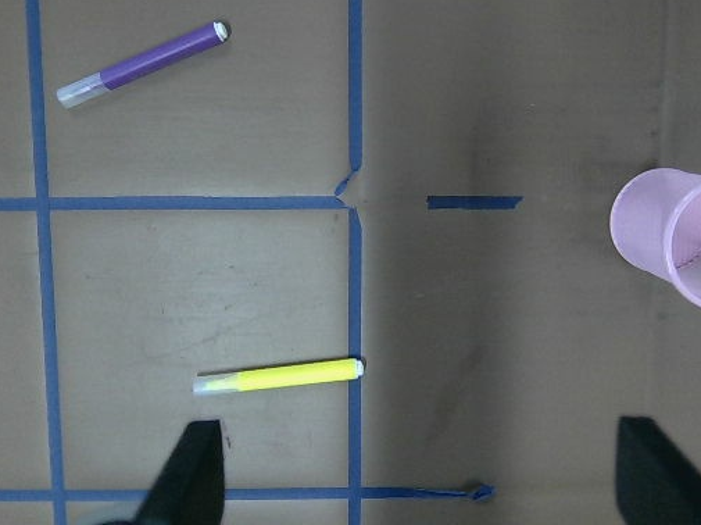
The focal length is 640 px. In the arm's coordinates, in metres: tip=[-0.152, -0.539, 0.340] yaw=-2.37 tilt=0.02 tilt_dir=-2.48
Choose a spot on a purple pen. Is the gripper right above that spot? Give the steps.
Purple pen: at (210, 35)
Where the gripper would land: (380, 221)
Offset right in the picture ~ -0.126 m
Offset up in the picture ~ 0.140 m
Picture right, in the arm's axes = (cos(yaw), sin(yaw)) = (cos(-2.37), sin(-2.37)) = (-0.717, -0.697)
Picture up, in the arm's axes = (-sin(yaw), cos(yaw)) = (0.697, -0.717)
Move = offset right * picture right + offset up * picture up = -0.126 * (-0.717, -0.697) + 0.140 * (0.697, -0.717) = (0.188, -0.013) m
New position = tip + move = (-0.152, -0.539) + (0.188, -0.013) = (0.036, -0.552) m
Length of the move = sqrt(0.188**2 + (-0.013)**2) = 0.188 m
Lined up (within 0.02 m)? 0.188 >= 0.02, so no
